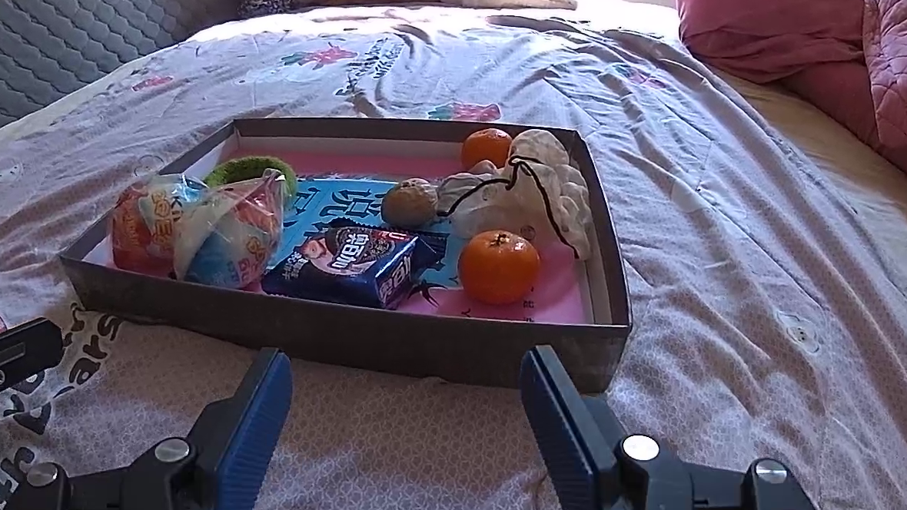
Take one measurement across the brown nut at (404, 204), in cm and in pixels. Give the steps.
Real size ≈ 3.2 cm
Edge pixels: (382, 204), (436, 204)
Size in the image = 436 - 382 = 54 px
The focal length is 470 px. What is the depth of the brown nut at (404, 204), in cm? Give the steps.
Distance from the camera = focal length × real size / size in the image = 470 × 3.2 / 54 = 27.9 cm
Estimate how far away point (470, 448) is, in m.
0.164
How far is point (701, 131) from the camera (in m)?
0.420
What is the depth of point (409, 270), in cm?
22.8
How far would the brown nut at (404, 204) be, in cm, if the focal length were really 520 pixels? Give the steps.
Distance from the camera = focal length × real size / size in the image = 520 × 3.2 / 54 = 30.8 cm
